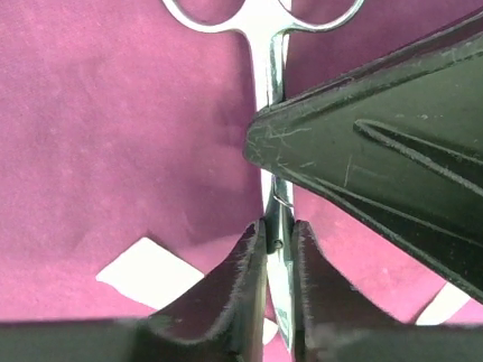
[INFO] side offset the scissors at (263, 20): 4 mm left.
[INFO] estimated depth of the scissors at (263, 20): 121 mm.
